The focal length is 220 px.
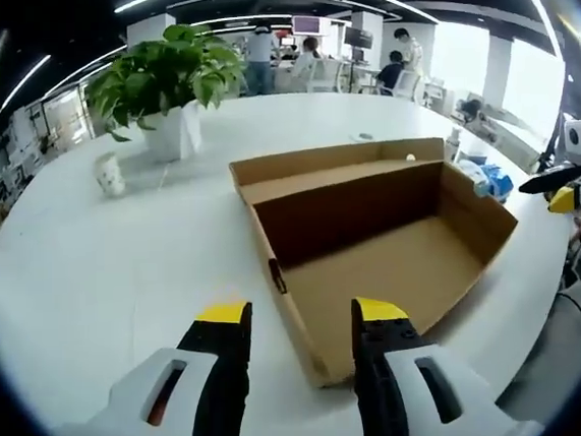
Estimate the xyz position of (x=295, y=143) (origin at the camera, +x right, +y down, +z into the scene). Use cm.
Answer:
(1.1, -17.0, 47.7)

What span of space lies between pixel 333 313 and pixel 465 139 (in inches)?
34.12

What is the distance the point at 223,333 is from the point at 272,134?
51.5cm

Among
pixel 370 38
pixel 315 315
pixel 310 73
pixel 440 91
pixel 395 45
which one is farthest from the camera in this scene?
pixel 395 45

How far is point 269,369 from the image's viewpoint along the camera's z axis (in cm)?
16.0

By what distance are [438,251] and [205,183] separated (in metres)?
0.392

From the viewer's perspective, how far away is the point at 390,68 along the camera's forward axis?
7.290ft

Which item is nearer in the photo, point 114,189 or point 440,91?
point 114,189

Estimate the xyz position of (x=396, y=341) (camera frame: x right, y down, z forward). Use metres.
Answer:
(0.040, 0.048, 0.065)

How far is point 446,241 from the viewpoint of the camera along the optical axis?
0.833 ft

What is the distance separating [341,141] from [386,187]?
0.287 metres

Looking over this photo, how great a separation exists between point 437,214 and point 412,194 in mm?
76

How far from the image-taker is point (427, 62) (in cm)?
353.5

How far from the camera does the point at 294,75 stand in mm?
2344

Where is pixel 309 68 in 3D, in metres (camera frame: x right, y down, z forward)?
(0.221, -1.764, 2.112)

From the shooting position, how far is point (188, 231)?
0.929ft

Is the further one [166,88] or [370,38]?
[370,38]

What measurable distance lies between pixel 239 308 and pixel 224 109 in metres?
0.829

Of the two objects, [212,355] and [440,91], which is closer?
[212,355]

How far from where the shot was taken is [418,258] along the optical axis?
23.8cm

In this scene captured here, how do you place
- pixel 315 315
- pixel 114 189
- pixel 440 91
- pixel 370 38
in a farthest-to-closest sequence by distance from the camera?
pixel 440 91 > pixel 370 38 > pixel 114 189 > pixel 315 315

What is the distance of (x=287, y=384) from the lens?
0.149 metres

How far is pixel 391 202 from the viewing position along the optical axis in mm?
264
